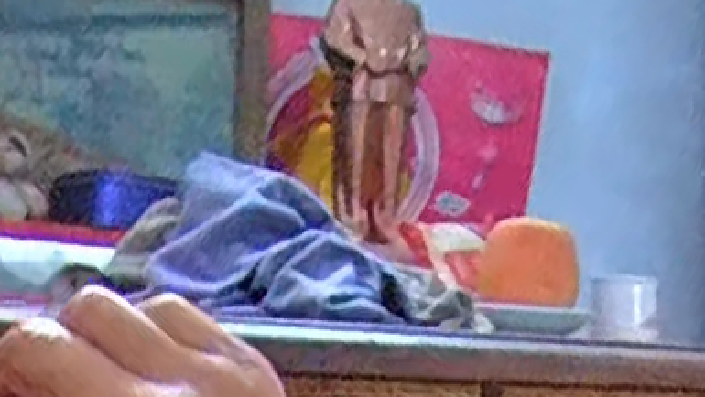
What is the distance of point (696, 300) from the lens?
1.422 m

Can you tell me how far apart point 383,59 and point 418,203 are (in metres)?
0.249

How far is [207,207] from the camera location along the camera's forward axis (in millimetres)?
585

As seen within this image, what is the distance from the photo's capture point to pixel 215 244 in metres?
0.541

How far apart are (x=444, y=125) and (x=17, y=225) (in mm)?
431

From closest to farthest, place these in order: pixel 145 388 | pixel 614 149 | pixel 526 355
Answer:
pixel 145 388, pixel 526 355, pixel 614 149

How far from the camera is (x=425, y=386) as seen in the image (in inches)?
17.89

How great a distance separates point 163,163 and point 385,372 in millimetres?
590

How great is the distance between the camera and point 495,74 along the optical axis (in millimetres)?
1089

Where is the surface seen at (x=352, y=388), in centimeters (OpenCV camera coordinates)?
(0.0, 7.5, 44.2)

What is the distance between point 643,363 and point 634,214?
0.924 meters

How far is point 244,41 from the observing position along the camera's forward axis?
1030 millimetres

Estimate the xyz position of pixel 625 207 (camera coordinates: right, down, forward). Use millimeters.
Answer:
(345, 12, 1403)

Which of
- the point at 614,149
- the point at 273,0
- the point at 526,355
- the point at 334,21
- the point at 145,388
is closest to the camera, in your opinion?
the point at 145,388

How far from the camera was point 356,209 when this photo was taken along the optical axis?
36.32 inches

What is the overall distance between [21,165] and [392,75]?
296mm

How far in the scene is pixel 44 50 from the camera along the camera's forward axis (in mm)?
975

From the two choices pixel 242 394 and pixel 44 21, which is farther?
pixel 44 21

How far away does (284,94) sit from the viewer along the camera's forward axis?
1.084 m

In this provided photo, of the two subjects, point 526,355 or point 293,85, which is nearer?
point 526,355

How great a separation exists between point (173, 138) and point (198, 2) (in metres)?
0.122

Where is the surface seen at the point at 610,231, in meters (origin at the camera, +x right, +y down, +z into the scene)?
(0.340, 0.043, 1.462)

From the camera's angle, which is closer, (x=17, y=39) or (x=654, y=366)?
(x=654, y=366)
